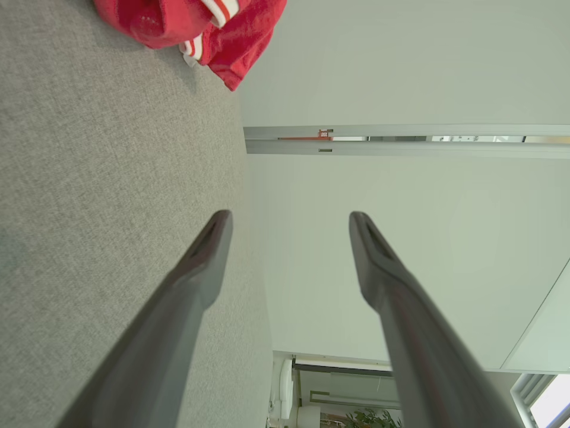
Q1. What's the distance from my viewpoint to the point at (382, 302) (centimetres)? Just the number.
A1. 8.1

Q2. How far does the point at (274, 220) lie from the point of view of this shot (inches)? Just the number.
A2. 35.7

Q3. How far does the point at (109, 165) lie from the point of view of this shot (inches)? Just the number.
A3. 6.4

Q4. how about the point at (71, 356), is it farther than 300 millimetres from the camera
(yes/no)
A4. No.

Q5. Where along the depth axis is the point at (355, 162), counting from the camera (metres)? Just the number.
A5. 0.768

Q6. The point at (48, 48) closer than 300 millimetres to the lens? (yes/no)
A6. Yes.

